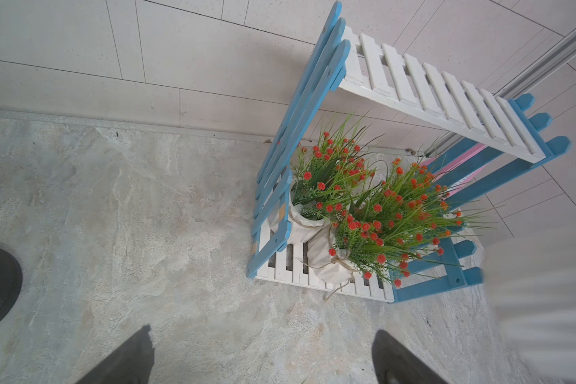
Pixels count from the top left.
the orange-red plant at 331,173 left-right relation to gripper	Right
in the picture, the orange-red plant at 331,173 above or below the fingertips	Above
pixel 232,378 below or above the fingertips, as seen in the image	Below
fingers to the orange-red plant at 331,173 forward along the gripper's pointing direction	0.228 m
